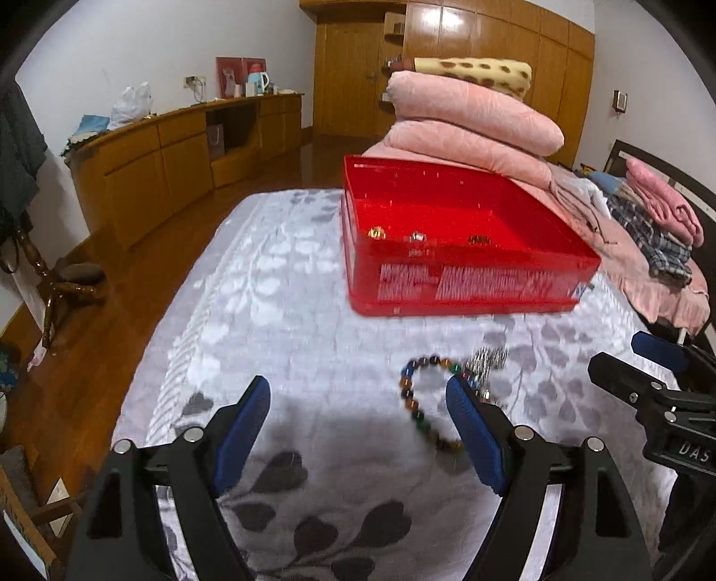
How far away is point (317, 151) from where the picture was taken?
2.451m

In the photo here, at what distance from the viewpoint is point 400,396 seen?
0.160m

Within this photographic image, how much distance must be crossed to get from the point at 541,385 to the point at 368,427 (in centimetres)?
13.5

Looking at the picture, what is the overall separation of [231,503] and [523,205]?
0.434 meters

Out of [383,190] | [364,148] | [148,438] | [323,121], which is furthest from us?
[323,121]

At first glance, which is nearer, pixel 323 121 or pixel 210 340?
pixel 210 340

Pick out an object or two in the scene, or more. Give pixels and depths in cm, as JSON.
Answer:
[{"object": "bedspread", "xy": [277, 291], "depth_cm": 22.1}]

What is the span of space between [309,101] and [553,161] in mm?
3292

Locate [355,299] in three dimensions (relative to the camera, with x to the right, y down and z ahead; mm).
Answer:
(-2, -4, 201)

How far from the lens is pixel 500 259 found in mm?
176

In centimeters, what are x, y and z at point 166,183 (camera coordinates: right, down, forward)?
(-104.5, -66.1, 112.0)

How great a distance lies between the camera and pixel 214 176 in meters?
1.481

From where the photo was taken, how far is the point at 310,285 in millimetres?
229

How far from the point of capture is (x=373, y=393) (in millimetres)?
160

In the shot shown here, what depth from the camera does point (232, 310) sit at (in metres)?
0.201

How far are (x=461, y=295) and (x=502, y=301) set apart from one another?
1.72 inches

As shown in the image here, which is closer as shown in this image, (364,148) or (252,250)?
(252,250)

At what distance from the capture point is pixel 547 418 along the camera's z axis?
0.482ft
